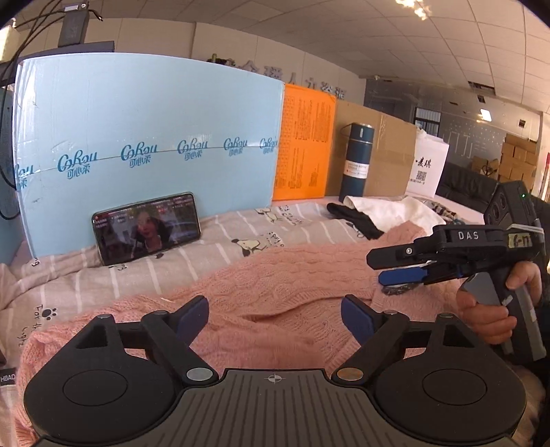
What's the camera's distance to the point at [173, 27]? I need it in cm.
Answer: about 260.6 cm
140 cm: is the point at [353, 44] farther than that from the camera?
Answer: yep
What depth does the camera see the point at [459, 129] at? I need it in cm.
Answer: about 394.9 cm
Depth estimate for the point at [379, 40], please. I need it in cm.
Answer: about 279.9 cm
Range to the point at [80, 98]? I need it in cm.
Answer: about 18.5 cm
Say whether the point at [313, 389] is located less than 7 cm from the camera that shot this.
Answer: yep
